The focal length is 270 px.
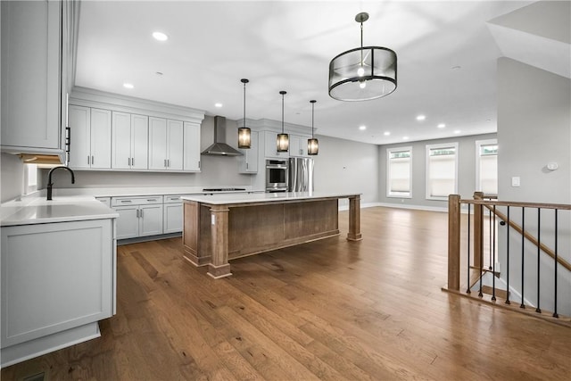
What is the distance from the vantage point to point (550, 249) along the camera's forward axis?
2914 mm

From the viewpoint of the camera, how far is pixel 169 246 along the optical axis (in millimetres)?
4480

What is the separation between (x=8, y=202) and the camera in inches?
96.2

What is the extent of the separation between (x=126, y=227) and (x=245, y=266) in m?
2.44

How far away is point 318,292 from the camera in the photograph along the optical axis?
2688 mm

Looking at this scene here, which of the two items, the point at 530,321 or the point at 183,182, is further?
the point at 183,182

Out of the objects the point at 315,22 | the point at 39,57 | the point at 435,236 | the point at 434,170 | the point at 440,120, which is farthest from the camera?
the point at 434,170

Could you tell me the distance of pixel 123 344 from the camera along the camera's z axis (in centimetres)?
182

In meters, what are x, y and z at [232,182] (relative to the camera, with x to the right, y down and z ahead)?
(-1.36, -0.21, 6.82)

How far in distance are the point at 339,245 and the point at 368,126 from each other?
168 inches

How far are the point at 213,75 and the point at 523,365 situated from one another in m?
4.34

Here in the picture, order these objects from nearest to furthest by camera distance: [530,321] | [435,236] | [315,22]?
[530,321] → [315,22] → [435,236]

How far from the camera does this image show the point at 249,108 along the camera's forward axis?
5656 millimetres

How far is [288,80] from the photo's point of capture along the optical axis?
414 cm

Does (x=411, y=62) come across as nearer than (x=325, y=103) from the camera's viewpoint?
Yes

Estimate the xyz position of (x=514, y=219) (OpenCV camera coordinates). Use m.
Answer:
(2.77, 0.36, 3.23)

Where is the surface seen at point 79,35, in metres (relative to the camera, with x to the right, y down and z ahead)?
(-2.16, -1.63, 2.81)

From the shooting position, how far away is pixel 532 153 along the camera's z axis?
3.05 m

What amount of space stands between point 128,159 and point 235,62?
2.84m

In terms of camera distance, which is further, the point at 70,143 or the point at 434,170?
the point at 434,170

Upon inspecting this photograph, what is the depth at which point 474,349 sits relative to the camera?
1771mm

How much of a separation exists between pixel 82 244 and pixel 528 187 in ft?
14.4

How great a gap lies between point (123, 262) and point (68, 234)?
2.10 meters
